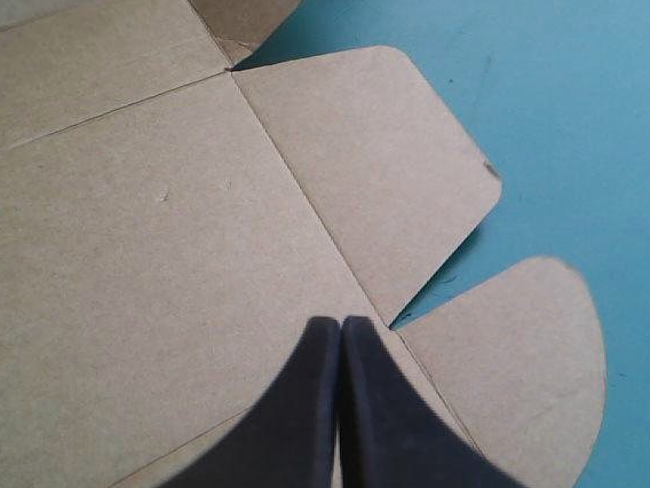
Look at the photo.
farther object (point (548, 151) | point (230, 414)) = Point (548, 151)
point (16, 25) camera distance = 368 millimeters
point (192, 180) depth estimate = 310 millimeters
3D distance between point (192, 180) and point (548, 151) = 211 millimeters
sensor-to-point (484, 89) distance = 369 millimeters
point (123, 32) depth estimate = 365 millimeters
